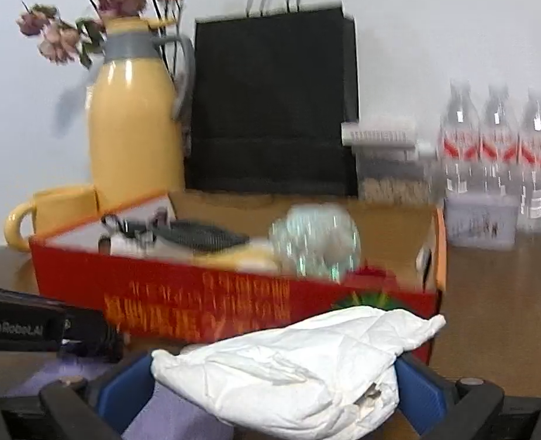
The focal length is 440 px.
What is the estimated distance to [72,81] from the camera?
898 millimetres

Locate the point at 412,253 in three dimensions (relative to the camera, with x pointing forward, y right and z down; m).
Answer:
(0.443, 0.150, 0.034)

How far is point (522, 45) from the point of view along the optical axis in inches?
22.61

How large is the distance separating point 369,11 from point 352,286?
57.7 cm

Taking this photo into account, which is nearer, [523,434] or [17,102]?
[523,434]

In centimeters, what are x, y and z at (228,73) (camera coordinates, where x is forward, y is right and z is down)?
(65.8, -6.5, -23.2)

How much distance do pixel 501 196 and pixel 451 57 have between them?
24.4 cm

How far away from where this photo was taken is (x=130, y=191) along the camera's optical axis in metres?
0.58

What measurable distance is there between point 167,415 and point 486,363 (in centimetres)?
21.9

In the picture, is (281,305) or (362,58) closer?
(281,305)

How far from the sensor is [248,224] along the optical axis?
0.51 m

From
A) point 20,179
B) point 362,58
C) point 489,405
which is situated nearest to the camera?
point 489,405

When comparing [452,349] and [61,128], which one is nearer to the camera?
[452,349]

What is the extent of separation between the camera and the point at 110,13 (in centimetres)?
58.5

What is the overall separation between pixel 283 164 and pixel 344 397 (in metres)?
0.54

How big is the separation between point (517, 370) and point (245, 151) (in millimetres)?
505

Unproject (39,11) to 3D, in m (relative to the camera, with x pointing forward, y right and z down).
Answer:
(0.676, -0.436, -0.404)

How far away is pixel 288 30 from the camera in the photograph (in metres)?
0.60

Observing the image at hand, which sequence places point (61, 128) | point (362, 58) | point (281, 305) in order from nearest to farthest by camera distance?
point (281, 305) → point (362, 58) → point (61, 128)

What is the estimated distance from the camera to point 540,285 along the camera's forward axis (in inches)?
15.89

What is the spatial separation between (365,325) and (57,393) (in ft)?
0.34

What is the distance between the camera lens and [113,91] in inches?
21.92

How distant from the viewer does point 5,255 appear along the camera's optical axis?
537mm
